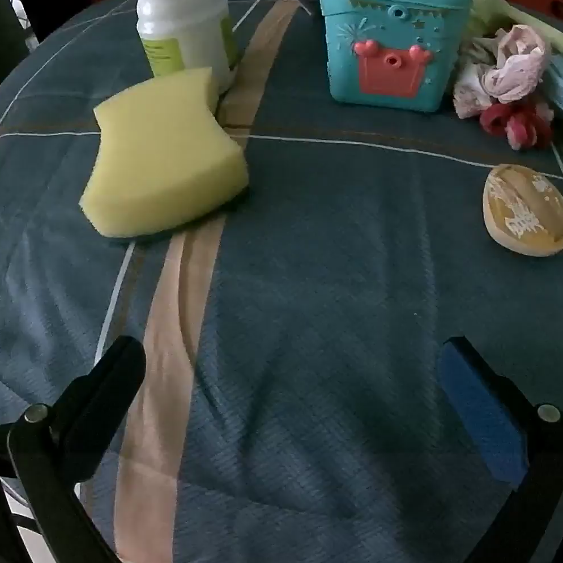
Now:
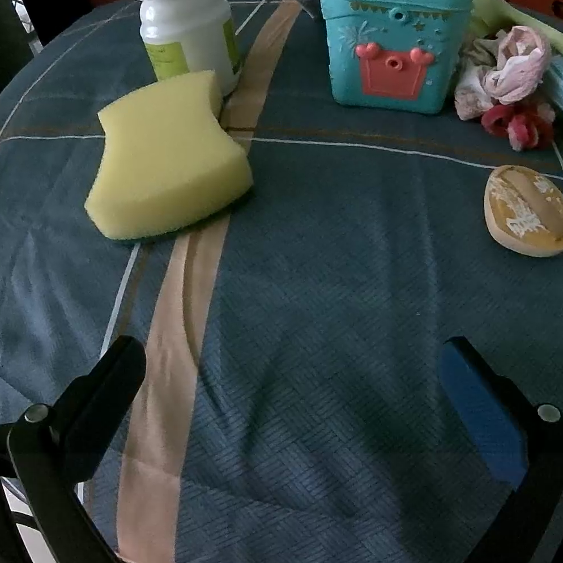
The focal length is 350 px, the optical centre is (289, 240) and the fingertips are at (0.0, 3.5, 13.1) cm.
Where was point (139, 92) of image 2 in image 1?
[135, 88]
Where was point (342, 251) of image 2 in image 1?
[340, 251]
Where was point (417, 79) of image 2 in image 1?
[416, 77]
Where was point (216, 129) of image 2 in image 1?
[213, 126]
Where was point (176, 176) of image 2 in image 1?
[173, 174]
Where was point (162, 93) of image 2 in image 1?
[158, 89]
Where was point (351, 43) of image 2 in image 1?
[349, 41]
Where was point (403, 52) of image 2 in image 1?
[402, 50]
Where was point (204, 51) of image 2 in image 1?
[201, 48]
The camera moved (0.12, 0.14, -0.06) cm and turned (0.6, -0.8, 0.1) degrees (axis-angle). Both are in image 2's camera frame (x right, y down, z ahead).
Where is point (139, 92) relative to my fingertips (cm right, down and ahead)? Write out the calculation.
In image 1: (135, 88)
Lens distortion: too large to triangulate
Estimated depth ≈ 17.9 cm
Right of the camera ≈ -8.9 cm
Down from the camera ≈ -8.8 cm
From the fingertips = (right, down, depth) − fingertips = (-8.9, -8.8, 17.9) − (0.0, 3.5, 13.1) = (-8.9, -12.3, 4.8) cm
Between the fingers? no
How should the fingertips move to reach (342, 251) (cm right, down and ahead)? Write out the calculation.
In image 1: (340, 251)
Lens distortion: small
Without the rotation = (340, 251) rotated by (-0.6, 0.8, -0.1) degrees = (345, 255)
Shift in y = 255 − 251 = 4 px, too small to triangulate
Estimated depth ≈ 14.8 cm
Right of the camera = (x − centre x) × depth ÷ focal length = (342 − 289) × 14.8 ÷ 350 = 2.2 cm
Down from the camera = (y − centre y) × depth ÷ focal length = (251 − 240) × 14.8 ÷ 350 = 0.5 cm
From the fingertips = (right, down, depth) − fingertips = (2.2, 0.5, 14.8) − (0.0, 3.5, 13.1) = (2.2, -3.0, 1.7) cm
Between the fingers? no
